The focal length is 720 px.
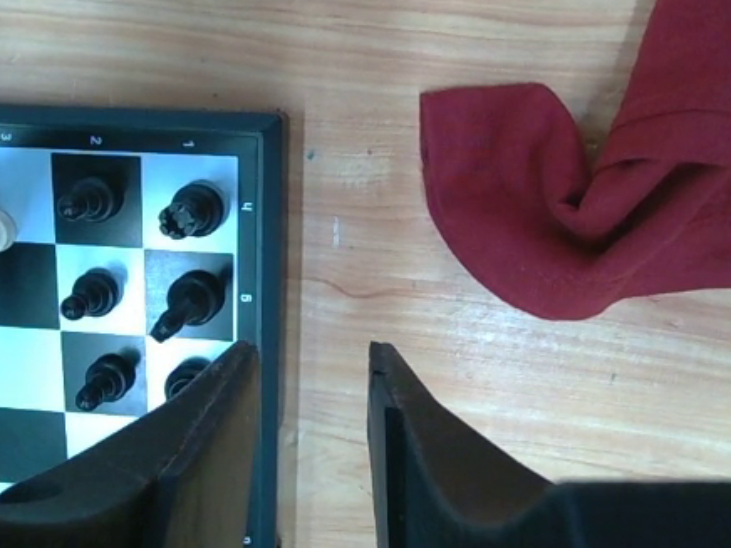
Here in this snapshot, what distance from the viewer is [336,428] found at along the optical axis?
276 millimetres

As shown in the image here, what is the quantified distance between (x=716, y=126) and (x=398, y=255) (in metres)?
0.110

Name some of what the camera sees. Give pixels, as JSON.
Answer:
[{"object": "red cloth", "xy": [542, 201]}]

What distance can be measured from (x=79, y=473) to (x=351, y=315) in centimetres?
18.8

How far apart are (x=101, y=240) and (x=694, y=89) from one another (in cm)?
19.0

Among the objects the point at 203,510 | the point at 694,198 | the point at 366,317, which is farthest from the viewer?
the point at 366,317

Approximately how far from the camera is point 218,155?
0.236 meters

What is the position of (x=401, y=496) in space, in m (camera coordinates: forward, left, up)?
(0.080, -0.004, -0.025)

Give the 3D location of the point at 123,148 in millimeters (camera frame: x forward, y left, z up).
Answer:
(237, 81, 42)

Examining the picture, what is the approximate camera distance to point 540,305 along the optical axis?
226 millimetres

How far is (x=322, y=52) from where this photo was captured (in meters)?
0.242

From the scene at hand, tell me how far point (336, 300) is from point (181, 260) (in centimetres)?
5.7

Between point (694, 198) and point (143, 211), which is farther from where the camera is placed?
point (143, 211)

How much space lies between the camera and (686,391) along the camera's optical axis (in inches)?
10.45

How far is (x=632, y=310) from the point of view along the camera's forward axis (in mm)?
259

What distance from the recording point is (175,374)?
0.812 feet

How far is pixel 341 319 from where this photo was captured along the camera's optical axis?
0.265m

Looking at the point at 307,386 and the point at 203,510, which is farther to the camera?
the point at 307,386
